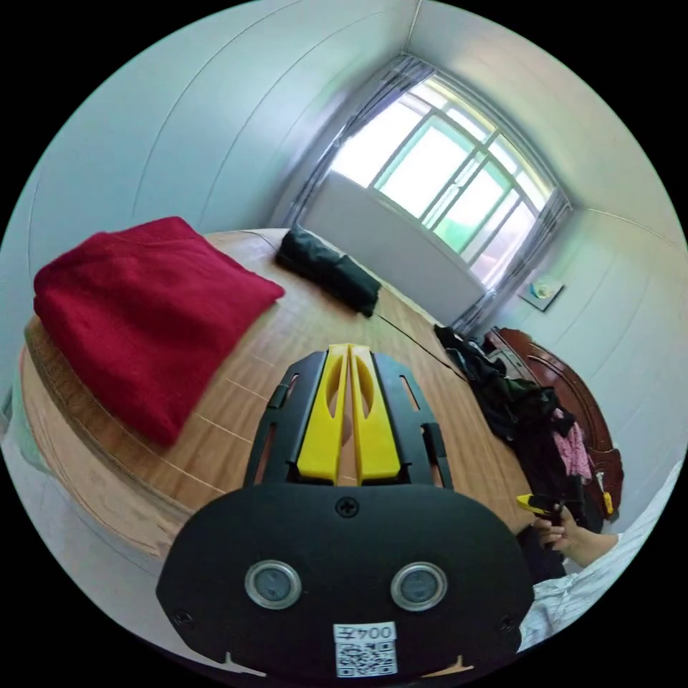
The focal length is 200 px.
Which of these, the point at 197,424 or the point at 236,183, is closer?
the point at 197,424

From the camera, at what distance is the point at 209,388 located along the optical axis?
0.861ft

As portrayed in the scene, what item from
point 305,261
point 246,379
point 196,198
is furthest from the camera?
point 196,198

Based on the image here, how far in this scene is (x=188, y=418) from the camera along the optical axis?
209 mm

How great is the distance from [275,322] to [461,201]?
3256 millimetres

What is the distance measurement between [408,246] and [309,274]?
2222 millimetres

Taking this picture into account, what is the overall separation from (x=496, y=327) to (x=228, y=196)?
3.819 m

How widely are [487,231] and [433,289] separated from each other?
1375mm

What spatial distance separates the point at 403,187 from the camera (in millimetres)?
2161

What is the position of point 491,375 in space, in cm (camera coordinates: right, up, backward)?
(97.3, -18.3, -115.9)

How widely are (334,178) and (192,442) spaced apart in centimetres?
299.6

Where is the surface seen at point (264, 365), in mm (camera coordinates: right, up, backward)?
(-159, -31, -365)

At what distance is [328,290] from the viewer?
835mm

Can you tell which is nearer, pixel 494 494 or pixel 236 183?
pixel 494 494

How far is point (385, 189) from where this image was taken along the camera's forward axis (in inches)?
86.17

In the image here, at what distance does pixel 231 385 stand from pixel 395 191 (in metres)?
3.003

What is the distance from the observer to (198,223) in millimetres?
1245

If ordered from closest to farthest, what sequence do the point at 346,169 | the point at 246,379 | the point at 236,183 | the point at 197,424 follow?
1. the point at 197,424
2. the point at 246,379
3. the point at 236,183
4. the point at 346,169

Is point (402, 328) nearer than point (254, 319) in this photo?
No

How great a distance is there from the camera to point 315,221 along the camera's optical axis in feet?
7.808

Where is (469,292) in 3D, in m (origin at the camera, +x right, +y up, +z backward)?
(1.903, 0.881, -2.784)

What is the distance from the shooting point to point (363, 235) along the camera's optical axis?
243.7 cm

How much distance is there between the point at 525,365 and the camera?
72.11 inches
